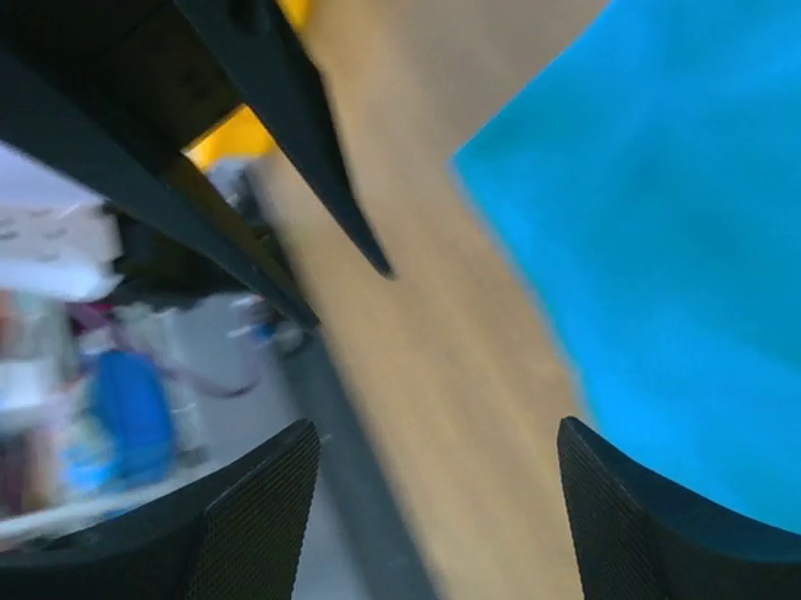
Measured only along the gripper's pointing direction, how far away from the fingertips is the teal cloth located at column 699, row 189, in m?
Around 0.089 metres
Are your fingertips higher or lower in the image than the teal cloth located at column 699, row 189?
Lower
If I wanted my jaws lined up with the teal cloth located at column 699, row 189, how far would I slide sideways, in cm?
Right: 8.9 centimetres
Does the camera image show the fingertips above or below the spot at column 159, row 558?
Above
